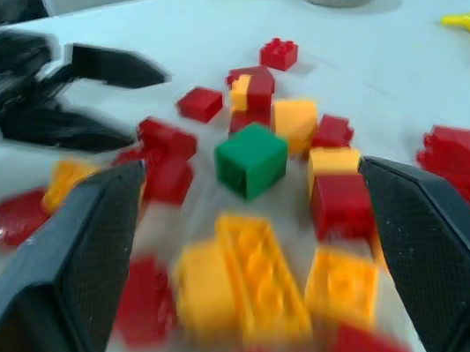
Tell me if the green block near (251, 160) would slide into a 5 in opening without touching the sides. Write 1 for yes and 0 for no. 1
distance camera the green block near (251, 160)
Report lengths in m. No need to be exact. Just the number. 0.22
